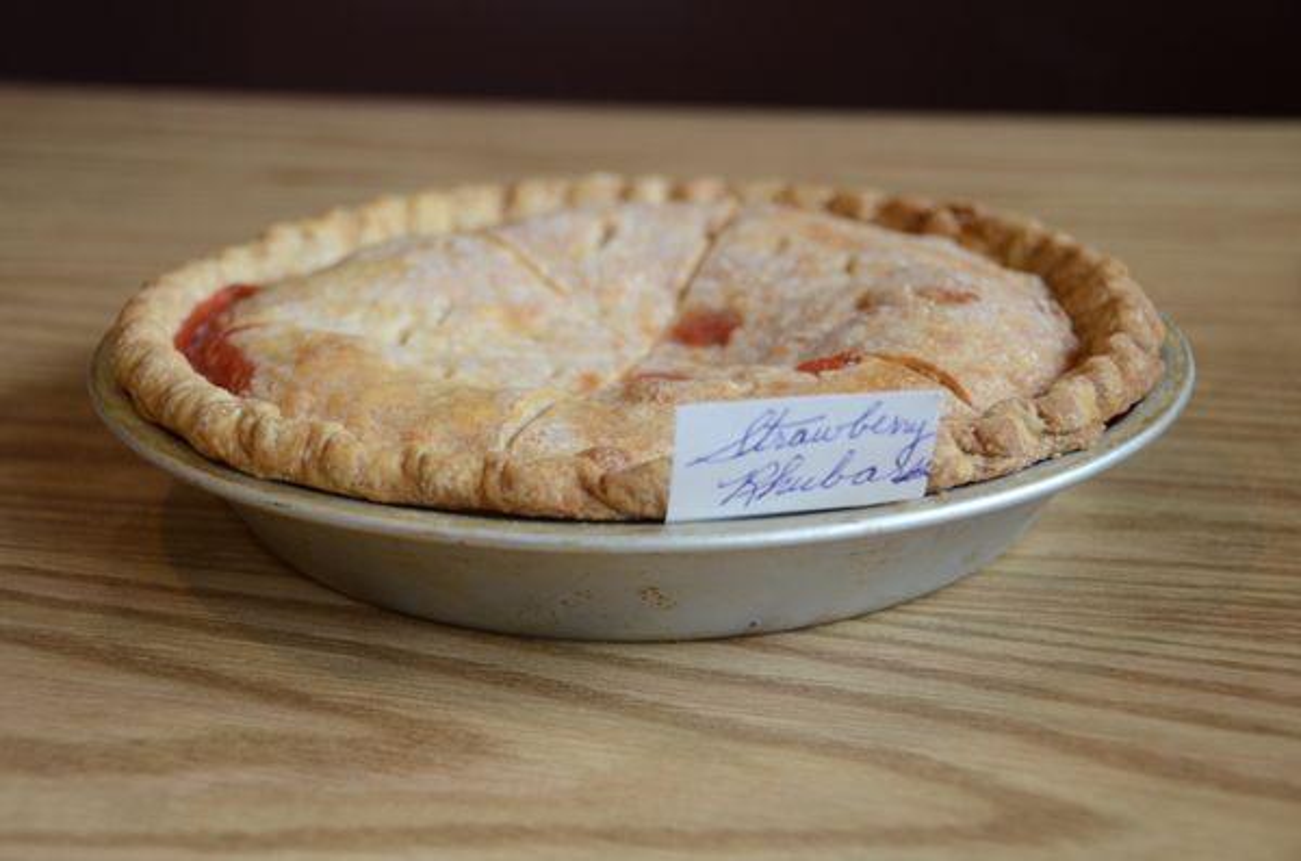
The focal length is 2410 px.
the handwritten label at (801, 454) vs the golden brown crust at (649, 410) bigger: the golden brown crust
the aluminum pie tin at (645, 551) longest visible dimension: 22.5 centimeters
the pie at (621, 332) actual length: 25.3 centimeters
